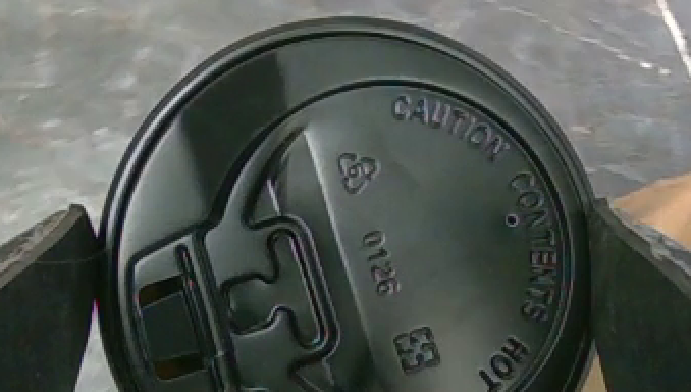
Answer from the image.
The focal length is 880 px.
I wonder if the point at 3,366 is further away from the camera than the point at 353,227.
(a) No (b) Yes
a
Tell me how far into the scene the point at 671,360 sits, measured from the camera.
(a) 111mm (b) 59mm (c) 209mm
a
I'd like to know which is nearer the camera: the point at 107,31 or the point at 506,164.
(a) the point at 107,31 (b) the point at 506,164
b
Estimate the distance between the camera and the point at 486,47.
(a) 534mm (b) 304mm
b
Is the point at 604,103 more than 240mm from where the picture was taken?
(a) Yes (b) No
a
Now find how far the point at 353,227 is from the point at 107,31.
(a) 167mm (b) 50mm (c) 91mm (d) 305mm
a
Measure the straight-line distance from the point at 3,366 to the point at 604,103.
(a) 166mm (b) 247mm
b
